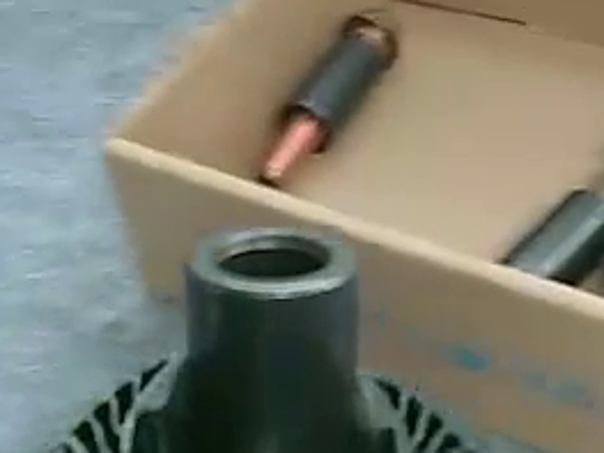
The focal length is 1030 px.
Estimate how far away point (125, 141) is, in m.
0.234
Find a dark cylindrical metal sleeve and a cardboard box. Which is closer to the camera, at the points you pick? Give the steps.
Dark cylindrical metal sleeve: pixel (267, 378), depth ~ 10.6 cm
Cardboard box: pixel (568, 14), depth ~ 32.7 cm
Comparison: 10.6 < 32.7
Closer: dark cylindrical metal sleeve
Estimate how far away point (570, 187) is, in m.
0.284
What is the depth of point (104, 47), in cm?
35.2
